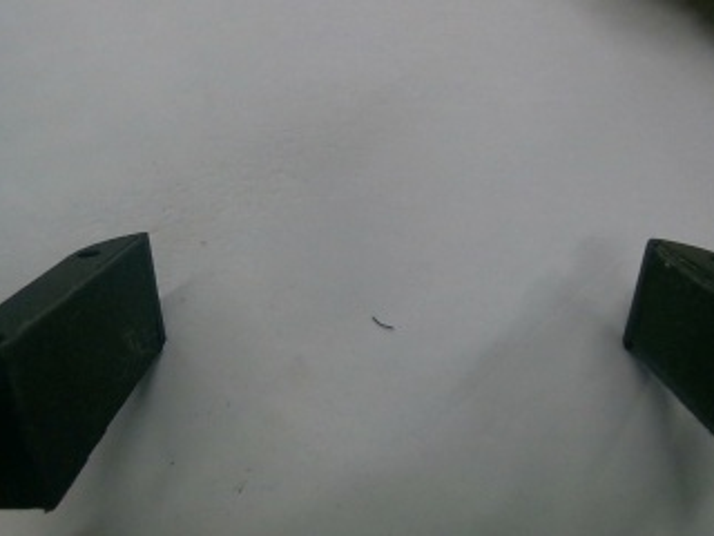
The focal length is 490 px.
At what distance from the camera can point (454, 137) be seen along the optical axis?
0.391ft

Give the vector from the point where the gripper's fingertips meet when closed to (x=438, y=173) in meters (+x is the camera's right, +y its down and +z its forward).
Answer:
(0.008, -0.024, 0.003)

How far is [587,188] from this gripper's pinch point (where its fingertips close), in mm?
48

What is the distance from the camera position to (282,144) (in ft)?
0.386

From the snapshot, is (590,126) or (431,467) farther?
(590,126)

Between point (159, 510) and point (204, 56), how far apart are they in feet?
0.357

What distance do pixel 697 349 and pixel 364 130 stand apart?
83mm

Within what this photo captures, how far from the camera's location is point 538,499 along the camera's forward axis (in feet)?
0.275

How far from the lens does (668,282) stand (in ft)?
0.250

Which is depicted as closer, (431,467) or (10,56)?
(431,467)

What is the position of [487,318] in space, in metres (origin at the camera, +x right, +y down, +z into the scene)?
(0.027, 0.010, 0.099)

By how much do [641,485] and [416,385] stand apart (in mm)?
43

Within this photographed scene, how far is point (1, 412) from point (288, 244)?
2.38 inches

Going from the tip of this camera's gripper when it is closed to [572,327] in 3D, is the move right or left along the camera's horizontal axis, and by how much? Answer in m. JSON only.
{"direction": "right", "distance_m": 0.032}

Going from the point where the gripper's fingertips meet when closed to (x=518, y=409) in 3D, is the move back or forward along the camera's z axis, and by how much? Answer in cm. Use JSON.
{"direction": "back", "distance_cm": 2.1}

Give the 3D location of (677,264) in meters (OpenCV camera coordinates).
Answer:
(0.050, -0.001, 0.075)

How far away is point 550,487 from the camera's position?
0.085 m

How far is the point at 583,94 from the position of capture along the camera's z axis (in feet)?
0.414

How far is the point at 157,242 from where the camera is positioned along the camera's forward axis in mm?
105

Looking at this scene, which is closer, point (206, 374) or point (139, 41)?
point (206, 374)

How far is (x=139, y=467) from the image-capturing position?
8.6 cm

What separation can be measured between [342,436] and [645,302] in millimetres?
58

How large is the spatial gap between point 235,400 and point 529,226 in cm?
7.3

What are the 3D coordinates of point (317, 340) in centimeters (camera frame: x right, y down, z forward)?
(-0.8, 1.4, 9.6)

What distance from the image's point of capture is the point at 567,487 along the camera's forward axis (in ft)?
0.278
